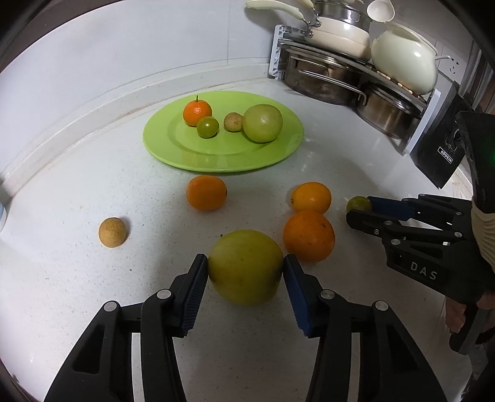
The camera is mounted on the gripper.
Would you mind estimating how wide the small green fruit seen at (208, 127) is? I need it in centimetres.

3 centimetres

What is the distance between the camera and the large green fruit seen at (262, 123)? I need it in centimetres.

20 centimetres

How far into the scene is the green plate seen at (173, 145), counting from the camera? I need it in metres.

0.21 metres

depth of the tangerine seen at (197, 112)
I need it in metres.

0.22 metres

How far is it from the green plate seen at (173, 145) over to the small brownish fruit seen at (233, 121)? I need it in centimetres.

8 centimetres

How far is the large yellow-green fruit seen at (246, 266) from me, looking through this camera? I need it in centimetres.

10 centimetres

